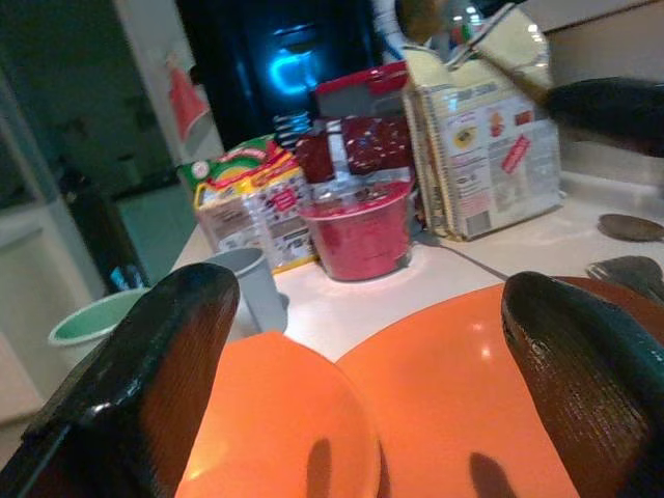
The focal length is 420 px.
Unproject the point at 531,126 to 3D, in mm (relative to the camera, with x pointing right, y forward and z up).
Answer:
(212, 454, 135)

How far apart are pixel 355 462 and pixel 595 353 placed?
0.421ft

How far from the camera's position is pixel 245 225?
51.7 cm

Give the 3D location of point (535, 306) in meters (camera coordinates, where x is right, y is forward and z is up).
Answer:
(0.040, 0.084, -0.011)

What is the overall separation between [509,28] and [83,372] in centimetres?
52.9

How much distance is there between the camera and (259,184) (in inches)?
20.52

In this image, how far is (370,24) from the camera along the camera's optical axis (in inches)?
24.99

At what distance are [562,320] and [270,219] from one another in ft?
1.530

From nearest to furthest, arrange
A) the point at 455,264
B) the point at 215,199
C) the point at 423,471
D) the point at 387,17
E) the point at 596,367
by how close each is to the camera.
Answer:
the point at 596,367 → the point at 423,471 → the point at 455,264 → the point at 215,199 → the point at 387,17

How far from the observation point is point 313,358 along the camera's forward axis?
24.4cm

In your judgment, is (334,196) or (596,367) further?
(334,196)

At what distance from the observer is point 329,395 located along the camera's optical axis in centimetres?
21.7

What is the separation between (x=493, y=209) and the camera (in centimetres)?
47.4

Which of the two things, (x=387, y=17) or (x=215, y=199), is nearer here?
(x=215, y=199)

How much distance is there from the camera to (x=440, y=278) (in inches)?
16.56

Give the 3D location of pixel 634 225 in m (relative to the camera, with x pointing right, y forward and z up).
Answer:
(0.287, 0.402, 0.024)

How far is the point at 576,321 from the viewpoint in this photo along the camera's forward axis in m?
0.072

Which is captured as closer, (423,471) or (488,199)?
(423,471)

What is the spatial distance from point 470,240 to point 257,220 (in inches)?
10.02

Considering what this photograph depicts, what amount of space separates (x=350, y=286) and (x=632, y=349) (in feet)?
1.302

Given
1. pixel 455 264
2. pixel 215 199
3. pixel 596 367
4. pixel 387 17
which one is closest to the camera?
pixel 596 367

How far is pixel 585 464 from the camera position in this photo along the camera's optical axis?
0.229ft

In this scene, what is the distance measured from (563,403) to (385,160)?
464mm
